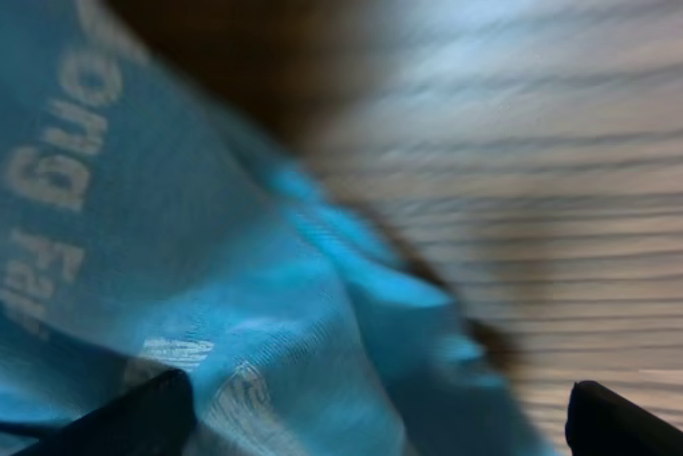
gripper to the blue cloth at (157, 252): go left or go right?
left

Give the along-axis distance from the fingertip plane to the blue cloth at (157, 252). (Unit: cm) Number only.
0.8

